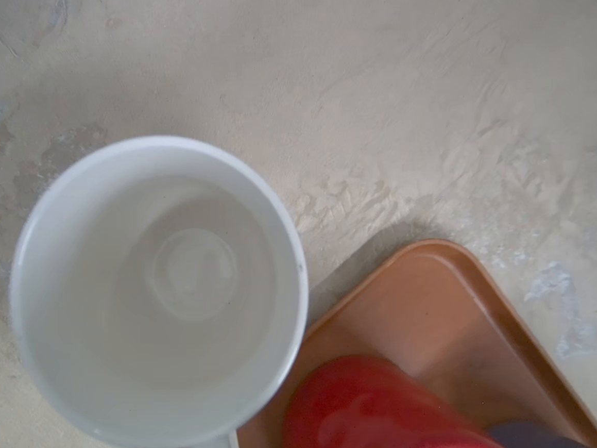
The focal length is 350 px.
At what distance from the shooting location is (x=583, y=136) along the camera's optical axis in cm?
24.8

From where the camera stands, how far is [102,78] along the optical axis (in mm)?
188

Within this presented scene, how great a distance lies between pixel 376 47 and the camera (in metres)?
0.224

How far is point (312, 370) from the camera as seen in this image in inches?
7.72

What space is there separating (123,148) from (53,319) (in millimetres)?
53

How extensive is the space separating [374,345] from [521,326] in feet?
0.272

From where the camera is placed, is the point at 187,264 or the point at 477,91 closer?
the point at 187,264

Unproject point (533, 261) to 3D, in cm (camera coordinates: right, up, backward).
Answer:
(14.0, -2.3, -23.3)

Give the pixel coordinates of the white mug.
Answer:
(159, 294)

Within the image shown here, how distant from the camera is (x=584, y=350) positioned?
9.28 inches

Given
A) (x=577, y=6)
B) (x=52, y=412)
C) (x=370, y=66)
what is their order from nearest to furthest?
(x=52, y=412) < (x=370, y=66) < (x=577, y=6)

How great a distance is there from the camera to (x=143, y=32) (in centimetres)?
19.5

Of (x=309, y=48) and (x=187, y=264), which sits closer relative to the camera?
(x=187, y=264)

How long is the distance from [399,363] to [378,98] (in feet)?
0.482

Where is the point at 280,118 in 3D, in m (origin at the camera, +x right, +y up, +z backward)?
(-0.012, 0.057, -0.208)

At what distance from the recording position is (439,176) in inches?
8.87

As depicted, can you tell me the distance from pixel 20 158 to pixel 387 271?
8.52 inches

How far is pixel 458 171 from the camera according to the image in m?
0.228
